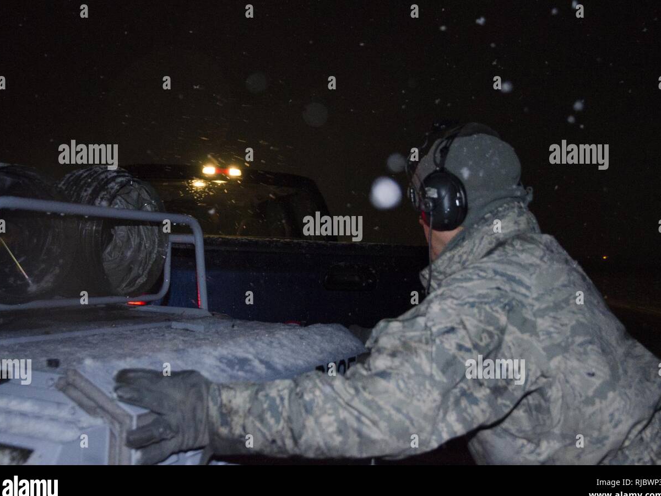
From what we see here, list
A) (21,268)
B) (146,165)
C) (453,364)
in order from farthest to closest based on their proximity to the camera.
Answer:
(146,165) > (21,268) > (453,364)

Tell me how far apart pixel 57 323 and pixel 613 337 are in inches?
72.9

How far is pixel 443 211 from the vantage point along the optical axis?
2164 millimetres

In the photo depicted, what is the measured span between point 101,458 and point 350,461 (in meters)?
0.87

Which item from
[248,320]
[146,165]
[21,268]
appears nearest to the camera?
[21,268]

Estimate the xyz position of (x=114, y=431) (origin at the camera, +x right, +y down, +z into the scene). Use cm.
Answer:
(-47, 40, 140)

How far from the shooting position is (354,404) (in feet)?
5.32

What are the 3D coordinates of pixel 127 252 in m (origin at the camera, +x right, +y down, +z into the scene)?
(-0.84, 0.02, 2.66)

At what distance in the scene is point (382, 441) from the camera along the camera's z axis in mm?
1607

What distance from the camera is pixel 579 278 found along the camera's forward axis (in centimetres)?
200

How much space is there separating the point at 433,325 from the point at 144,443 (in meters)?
0.79

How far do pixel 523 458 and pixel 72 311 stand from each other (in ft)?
5.85

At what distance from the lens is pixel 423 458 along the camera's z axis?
148 inches

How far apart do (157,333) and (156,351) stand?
34cm

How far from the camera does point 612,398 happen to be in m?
1.83

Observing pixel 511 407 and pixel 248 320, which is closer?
pixel 511 407

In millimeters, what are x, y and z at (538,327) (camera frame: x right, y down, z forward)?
(604, 229, 1845)

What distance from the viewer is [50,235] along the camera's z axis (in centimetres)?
216

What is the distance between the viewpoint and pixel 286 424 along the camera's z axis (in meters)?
1.63

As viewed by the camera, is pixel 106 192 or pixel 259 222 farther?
pixel 259 222

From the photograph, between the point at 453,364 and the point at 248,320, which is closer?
the point at 453,364

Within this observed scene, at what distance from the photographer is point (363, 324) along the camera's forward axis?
11.3ft

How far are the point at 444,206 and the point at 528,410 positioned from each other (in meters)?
0.71
